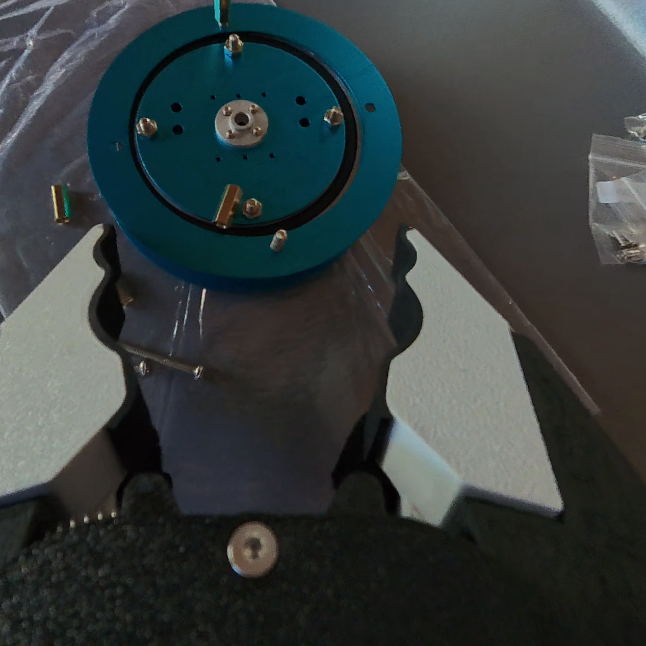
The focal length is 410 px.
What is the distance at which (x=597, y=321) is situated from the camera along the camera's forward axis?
0.191m

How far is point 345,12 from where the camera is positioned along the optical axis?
0.629 ft

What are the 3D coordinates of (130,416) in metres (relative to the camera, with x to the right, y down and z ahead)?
(-0.034, 0.015, 0.069)

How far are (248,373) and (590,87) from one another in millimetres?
217

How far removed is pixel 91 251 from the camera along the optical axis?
10.2cm

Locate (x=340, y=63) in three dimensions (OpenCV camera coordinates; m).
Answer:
(0.006, -0.106, 0.156)

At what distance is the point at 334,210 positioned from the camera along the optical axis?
147mm

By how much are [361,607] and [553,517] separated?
3.2 centimetres

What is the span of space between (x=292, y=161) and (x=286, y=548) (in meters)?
0.128

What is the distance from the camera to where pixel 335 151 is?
0.151 m

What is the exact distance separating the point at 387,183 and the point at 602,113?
5.27 inches

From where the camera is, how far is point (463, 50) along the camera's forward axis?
0.201 m

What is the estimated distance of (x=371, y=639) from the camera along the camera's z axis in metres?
0.049

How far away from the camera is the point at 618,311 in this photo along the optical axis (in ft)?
0.635

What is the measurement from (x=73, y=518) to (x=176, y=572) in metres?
0.026

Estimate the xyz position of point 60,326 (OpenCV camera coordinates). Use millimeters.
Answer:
(-57, 0, 82)

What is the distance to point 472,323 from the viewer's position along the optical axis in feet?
0.316
